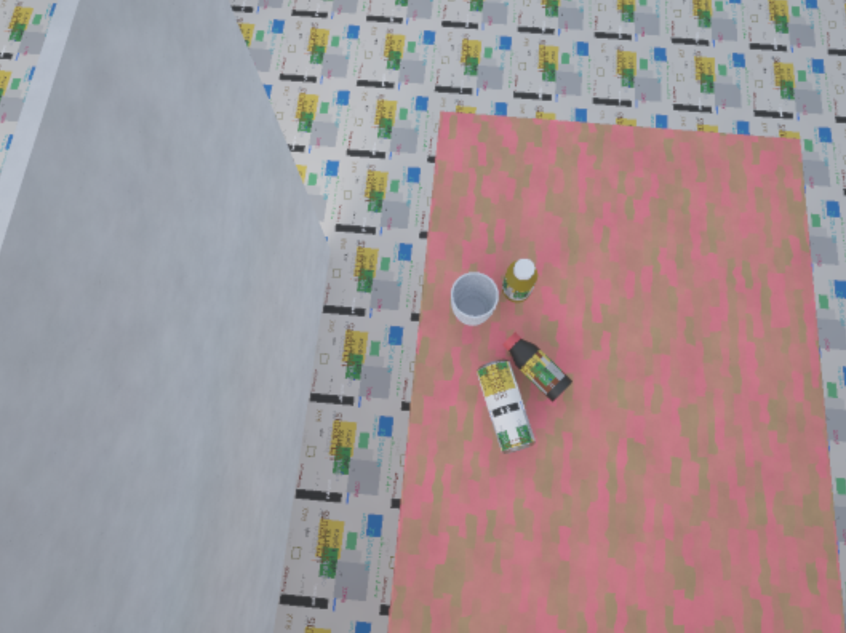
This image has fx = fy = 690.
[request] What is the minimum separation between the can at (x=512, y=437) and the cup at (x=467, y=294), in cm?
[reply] 6.2
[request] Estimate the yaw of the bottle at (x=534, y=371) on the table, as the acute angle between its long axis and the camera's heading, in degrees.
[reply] 40
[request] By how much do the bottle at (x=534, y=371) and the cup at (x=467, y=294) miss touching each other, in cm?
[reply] 4.4
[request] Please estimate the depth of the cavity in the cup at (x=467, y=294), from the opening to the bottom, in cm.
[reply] 9.0
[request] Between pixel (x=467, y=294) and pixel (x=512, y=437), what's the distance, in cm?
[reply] 23.8
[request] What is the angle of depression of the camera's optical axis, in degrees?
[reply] 75
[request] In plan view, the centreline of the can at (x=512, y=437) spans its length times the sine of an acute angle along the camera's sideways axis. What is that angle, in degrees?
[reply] 12
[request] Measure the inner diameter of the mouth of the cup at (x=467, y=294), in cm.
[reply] 6.6
